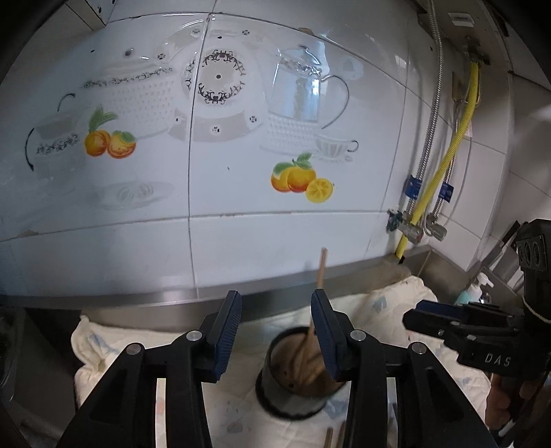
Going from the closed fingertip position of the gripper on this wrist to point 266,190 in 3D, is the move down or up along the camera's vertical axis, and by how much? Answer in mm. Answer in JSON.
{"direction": "up", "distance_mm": 95}

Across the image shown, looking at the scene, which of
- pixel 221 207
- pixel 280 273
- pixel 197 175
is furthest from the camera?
pixel 280 273

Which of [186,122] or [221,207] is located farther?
[221,207]

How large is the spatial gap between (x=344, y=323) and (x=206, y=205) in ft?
0.665

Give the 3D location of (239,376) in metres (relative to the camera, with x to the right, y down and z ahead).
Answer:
(-0.056, 0.211, 0.275)

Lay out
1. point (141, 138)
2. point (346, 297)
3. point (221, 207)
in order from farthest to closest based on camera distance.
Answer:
1. point (346, 297)
2. point (221, 207)
3. point (141, 138)

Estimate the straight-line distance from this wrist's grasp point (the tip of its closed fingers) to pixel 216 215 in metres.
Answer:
0.153

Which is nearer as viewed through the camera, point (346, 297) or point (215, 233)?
point (215, 233)

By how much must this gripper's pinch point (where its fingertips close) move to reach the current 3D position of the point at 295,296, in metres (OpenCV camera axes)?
(0.033, 0.060, 0.211)

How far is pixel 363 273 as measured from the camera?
400mm

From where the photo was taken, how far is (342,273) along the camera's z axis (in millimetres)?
370

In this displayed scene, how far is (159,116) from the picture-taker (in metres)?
0.166

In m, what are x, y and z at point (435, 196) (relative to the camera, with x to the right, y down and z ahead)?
(0.381, -0.103, 0.397)

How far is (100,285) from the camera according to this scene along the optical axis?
219 mm

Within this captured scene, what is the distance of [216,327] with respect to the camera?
0.086 metres

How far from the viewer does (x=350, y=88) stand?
0.225 metres

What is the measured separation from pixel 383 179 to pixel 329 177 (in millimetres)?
125

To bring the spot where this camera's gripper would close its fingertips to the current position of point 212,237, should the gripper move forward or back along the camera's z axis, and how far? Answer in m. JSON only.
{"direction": "forward", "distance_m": 0.131}

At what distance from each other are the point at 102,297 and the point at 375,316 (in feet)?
1.685

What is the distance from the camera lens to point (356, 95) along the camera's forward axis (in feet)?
0.769

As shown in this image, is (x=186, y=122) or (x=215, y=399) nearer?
(x=186, y=122)

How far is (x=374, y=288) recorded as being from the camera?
1.486 ft

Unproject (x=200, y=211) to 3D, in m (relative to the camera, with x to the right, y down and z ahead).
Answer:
(-0.089, -0.033, 0.238)

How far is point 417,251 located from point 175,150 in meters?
0.600

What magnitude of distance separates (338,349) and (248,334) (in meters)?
0.286

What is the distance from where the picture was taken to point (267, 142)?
0.749ft

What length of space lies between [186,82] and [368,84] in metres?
0.249
